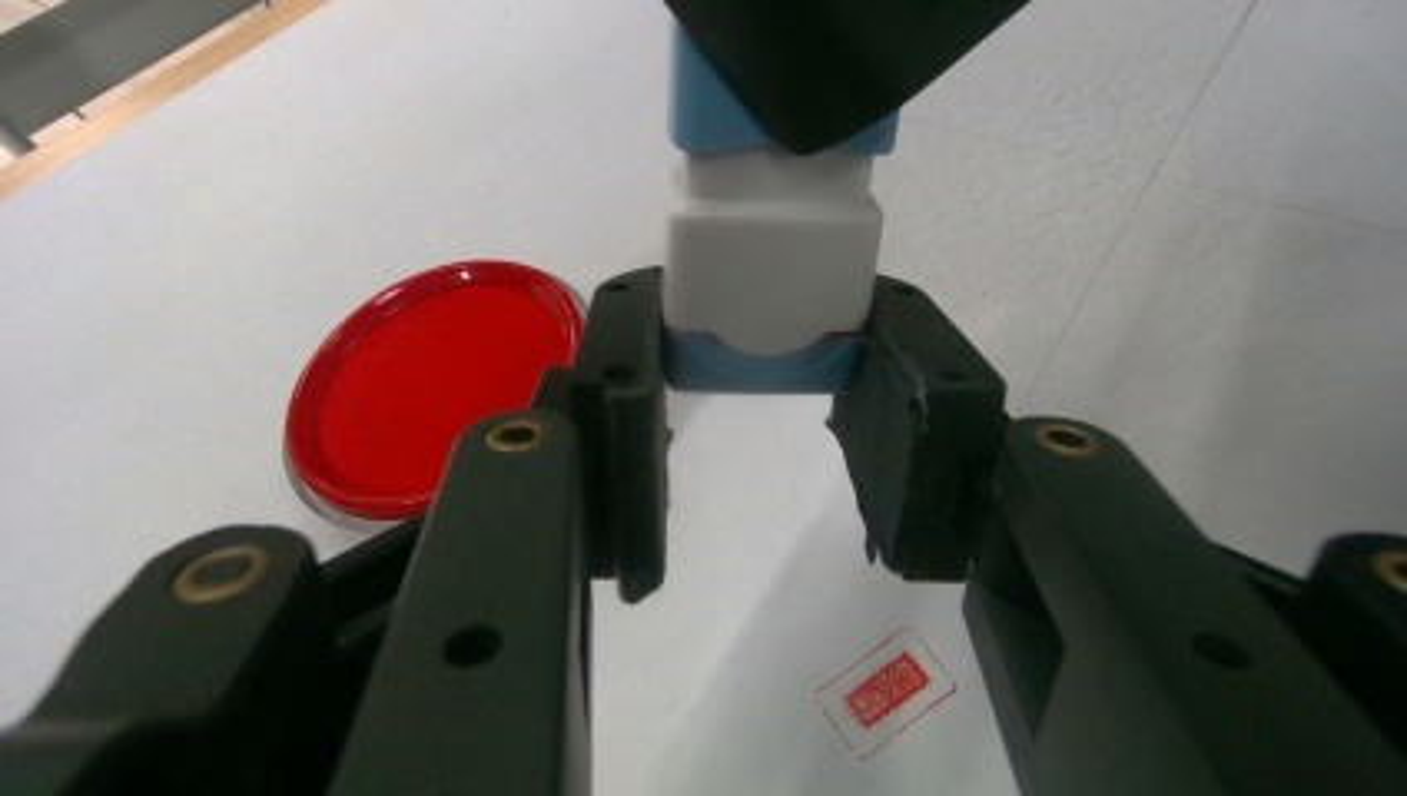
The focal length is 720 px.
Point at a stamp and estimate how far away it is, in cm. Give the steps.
Location: (887, 691)
Edges: (836, 729), (934, 655)
Apparent size = √((934 - 836)² + (729 - 655)²) = 123 px
Real size ≈ 2.2 cm
Depth = focal length · real size / apparent size = 720 · 2.2 / 123 = 12.9 cm
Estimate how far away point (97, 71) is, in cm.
127.8
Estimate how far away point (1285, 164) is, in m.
0.186
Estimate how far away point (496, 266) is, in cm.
19.2
